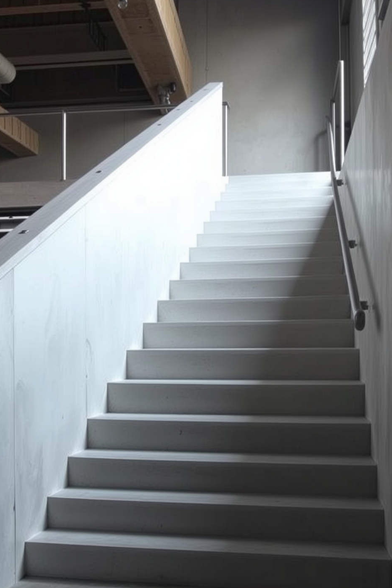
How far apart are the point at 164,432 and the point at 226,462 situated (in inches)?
16.5

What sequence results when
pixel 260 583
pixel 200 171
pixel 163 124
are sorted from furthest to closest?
pixel 200 171, pixel 163 124, pixel 260 583

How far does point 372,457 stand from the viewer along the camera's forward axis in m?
3.55

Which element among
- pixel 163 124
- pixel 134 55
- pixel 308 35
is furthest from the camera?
pixel 308 35

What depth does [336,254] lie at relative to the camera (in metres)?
5.62

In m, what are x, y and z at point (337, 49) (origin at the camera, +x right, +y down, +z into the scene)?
(1.90, -3.29, 10.67)

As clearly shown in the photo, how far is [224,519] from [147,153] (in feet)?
7.91

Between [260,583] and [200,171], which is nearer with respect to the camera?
[260,583]

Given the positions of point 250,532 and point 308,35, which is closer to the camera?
point 250,532

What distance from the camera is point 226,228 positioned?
6.30m

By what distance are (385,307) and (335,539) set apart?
0.95 m

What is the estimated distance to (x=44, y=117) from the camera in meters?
11.7

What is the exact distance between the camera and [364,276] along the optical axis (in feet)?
12.6

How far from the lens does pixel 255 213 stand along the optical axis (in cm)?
651

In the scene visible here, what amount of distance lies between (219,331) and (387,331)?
172 cm

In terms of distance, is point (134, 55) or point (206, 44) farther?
point (206, 44)

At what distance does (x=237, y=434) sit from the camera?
3.71m

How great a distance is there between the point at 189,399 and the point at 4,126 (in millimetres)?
7123

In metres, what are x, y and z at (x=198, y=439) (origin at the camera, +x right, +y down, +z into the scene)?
(0.01, 0.69, 3.75)

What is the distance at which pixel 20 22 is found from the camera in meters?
11.3

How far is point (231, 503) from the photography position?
328 centimetres

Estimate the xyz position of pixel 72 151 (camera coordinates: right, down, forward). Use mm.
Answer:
(-1784, -2064, 11521)

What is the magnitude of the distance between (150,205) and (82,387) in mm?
1562
